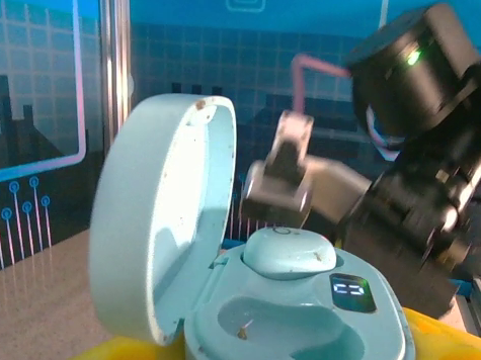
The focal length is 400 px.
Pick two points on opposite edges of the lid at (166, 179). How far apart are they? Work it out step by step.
Actual size ≈ 4.0 cm
Endpoints: (135, 337), (184, 94)
Size in pixels = sqrt((184 - 135)^2 + (337 - 94)^2) = 248 px
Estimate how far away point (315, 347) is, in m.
0.067
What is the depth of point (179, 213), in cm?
8.4
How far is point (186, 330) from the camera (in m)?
0.065
